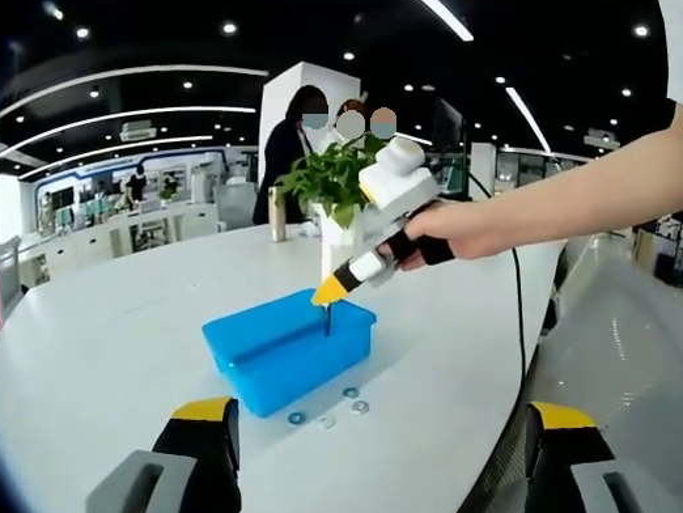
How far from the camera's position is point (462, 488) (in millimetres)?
131

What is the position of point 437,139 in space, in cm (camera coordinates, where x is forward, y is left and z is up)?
(161.4, -60.3, 77.9)

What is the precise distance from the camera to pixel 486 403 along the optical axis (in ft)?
0.701

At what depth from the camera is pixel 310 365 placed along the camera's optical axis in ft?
0.803

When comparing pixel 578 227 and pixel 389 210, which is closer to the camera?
pixel 578 227

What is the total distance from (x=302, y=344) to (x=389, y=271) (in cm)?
14.6

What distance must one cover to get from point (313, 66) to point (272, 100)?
715mm

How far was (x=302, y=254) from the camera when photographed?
0.750 metres

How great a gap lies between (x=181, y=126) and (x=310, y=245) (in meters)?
5.149

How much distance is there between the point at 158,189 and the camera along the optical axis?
13.487 ft

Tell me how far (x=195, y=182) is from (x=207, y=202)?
13.39 inches

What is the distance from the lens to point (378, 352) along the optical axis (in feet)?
1.042

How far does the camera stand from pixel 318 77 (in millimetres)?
2794

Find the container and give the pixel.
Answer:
(279, 350)

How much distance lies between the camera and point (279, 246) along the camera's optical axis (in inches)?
32.95

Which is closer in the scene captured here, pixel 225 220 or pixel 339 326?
pixel 339 326

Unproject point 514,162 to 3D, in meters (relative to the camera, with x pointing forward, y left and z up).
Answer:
(4.233, -3.178, 1.835)

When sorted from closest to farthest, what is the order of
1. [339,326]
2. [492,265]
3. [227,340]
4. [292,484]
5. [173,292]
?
1. [292,484]
2. [227,340]
3. [339,326]
4. [173,292]
5. [492,265]
